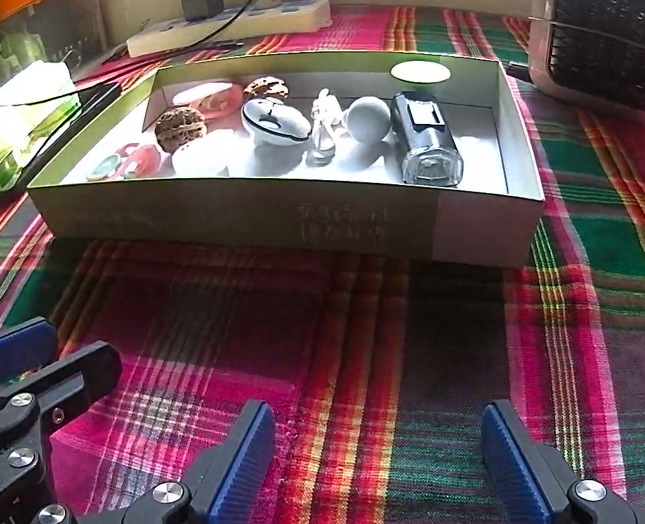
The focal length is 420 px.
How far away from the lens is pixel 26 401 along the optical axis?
91mm

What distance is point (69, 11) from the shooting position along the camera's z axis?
1.474ft

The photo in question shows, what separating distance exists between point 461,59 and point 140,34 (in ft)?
1.457

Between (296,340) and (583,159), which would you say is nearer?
(296,340)

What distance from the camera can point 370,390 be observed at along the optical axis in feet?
0.419

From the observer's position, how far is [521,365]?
0.414 ft

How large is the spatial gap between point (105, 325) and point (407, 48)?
0.336 m

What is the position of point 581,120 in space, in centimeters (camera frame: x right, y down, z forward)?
(17.4, -10.3, 23.9)

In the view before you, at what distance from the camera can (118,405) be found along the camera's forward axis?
5.24 inches

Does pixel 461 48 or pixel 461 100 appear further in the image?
pixel 461 48

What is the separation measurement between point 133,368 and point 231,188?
0.077 meters

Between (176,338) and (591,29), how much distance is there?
0.977 feet

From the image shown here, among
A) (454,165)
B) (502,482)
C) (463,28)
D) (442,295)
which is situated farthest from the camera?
(463,28)

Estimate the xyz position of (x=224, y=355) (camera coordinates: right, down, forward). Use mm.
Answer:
(-35, 32, 143)

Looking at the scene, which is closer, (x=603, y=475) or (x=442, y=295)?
(x=603, y=475)

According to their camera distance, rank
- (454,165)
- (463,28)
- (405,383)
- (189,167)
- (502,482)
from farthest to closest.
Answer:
(463,28), (189,167), (454,165), (405,383), (502,482)

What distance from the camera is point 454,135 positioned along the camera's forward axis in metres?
0.222

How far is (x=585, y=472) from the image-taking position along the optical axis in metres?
0.097

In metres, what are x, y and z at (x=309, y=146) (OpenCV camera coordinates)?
(-0.008, -0.063, 0.227)

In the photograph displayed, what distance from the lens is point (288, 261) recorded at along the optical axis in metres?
0.170

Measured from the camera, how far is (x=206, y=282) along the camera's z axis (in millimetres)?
169

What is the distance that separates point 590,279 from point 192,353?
158 millimetres
